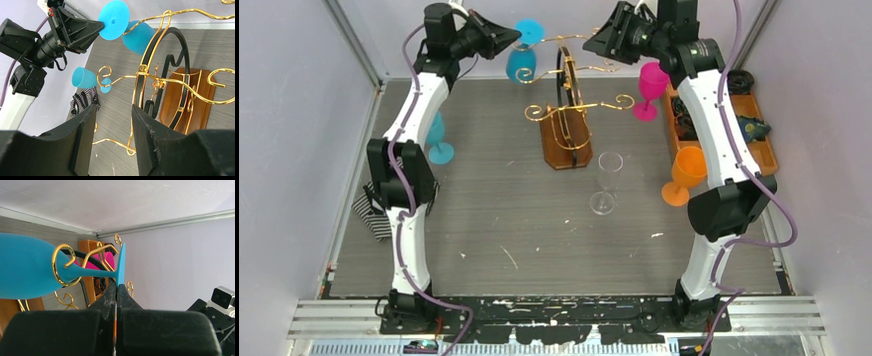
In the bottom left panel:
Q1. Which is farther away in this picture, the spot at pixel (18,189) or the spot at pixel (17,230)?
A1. spot at pixel (17,230)

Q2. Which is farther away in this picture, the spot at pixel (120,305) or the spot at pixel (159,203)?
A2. spot at pixel (159,203)

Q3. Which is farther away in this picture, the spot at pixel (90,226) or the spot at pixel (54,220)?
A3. spot at pixel (90,226)

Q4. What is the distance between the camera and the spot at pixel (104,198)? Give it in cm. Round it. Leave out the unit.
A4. 38

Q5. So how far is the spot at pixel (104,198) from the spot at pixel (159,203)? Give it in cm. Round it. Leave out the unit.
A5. 20

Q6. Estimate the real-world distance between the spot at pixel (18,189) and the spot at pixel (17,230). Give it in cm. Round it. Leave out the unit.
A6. 12

